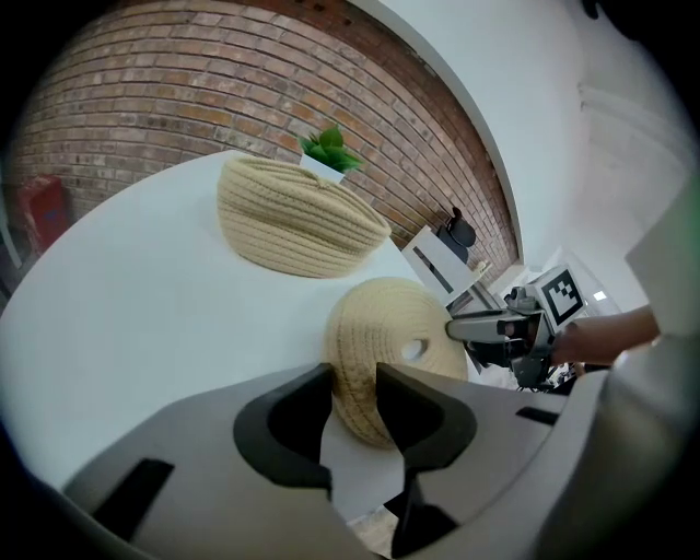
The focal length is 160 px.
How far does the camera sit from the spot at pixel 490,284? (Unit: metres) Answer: 2.134 metres
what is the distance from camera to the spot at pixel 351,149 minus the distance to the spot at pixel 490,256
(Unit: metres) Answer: -0.949 metres
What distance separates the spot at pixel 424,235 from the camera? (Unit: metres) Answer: 0.769 metres
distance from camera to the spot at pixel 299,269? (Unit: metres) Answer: 0.175 metres
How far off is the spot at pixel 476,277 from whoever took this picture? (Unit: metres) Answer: 0.547 metres
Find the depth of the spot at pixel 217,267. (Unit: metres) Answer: 0.129 metres
